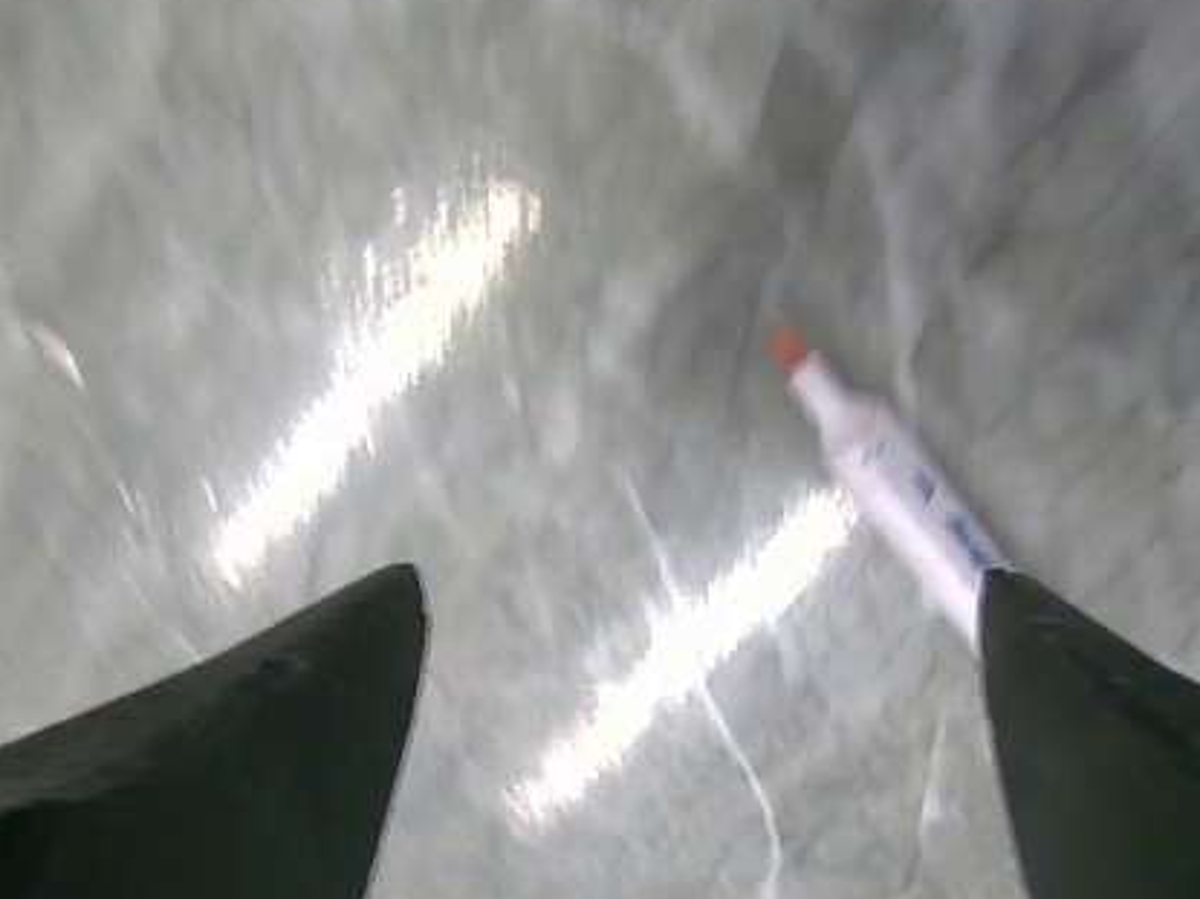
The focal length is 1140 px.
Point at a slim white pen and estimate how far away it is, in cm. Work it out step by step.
Location: (918, 510)
Edge pixels: (858, 502), (924, 451)
Apparent size = sqrt((924 - 858)^2 + (502 - 451)^2) = 83 px
True size ≈ 1.4 cm
Distance from the camera = focal length * true size / apparent size = 1140 * 1.4 / 83 = 19.2 cm
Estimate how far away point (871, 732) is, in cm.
20.4
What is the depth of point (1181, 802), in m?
0.080
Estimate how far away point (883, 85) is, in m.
0.165
